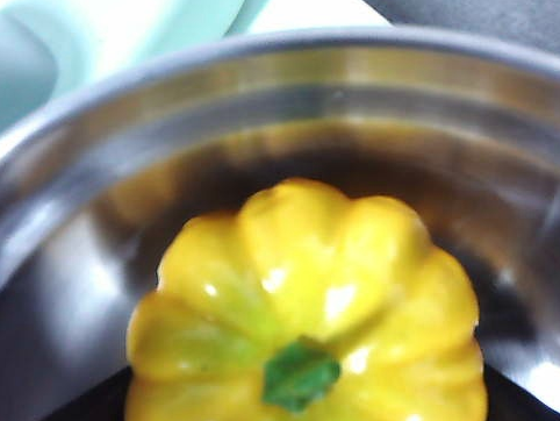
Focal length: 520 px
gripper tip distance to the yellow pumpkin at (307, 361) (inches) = 1.1
